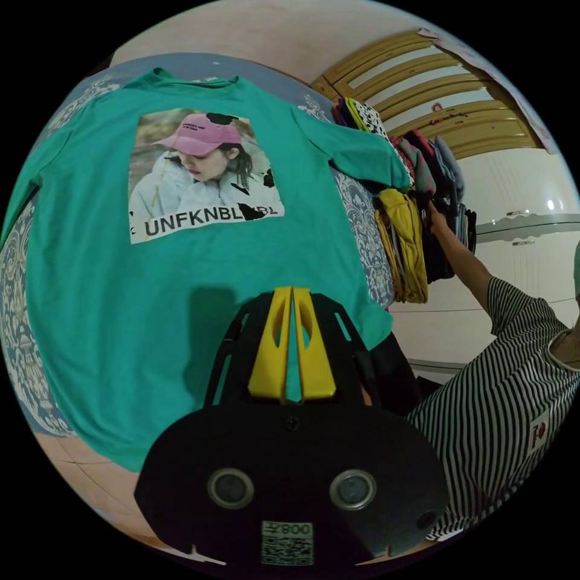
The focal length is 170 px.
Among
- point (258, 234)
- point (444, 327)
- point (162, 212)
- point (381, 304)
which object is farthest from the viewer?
point (444, 327)

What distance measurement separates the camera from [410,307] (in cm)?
166.2

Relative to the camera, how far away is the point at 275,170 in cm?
31.6

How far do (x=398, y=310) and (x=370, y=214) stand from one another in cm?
164.3

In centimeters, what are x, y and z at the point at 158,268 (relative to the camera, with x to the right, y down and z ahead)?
(-18.9, -3.7, 19.3)

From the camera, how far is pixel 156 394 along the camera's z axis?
7.00 inches

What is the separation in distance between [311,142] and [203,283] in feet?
1.72

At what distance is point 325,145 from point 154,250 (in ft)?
1.92

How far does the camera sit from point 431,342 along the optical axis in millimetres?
1546

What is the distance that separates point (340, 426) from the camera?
0.04 m

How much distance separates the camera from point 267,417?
0.160 ft

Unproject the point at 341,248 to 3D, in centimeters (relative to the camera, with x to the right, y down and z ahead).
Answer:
(12.5, -12.0, 41.8)

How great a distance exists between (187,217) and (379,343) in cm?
48.4

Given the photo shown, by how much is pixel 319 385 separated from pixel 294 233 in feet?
1.04

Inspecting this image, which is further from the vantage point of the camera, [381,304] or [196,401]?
[381,304]

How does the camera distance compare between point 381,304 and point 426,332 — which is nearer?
point 381,304

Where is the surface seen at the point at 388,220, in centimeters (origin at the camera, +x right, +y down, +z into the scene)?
(39.5, -31.2, 60.2)

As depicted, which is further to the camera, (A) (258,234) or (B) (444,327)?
(B) (444,327)

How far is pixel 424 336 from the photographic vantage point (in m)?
1.61

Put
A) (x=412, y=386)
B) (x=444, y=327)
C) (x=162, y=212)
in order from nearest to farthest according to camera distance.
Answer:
1. (x=162, y=212)
2. (x=412, y=386)
3. (x=444, y=327)

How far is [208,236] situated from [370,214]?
0.60 metres

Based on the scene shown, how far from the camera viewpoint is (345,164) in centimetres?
47.8

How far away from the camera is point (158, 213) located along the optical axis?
7.42 inches
